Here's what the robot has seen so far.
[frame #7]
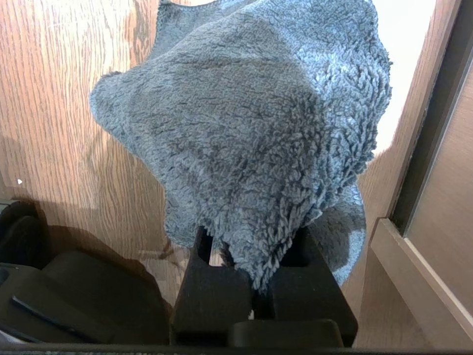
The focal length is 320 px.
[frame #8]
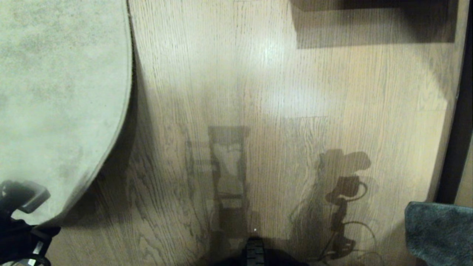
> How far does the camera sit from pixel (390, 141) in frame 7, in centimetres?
45.1
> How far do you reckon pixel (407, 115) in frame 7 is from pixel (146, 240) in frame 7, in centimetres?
43.9
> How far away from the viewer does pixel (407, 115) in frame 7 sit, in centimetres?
43.6
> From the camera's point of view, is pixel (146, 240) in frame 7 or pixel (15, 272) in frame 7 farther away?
pixel (146, 240) in frame 7
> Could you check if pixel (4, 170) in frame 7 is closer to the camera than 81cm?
yep
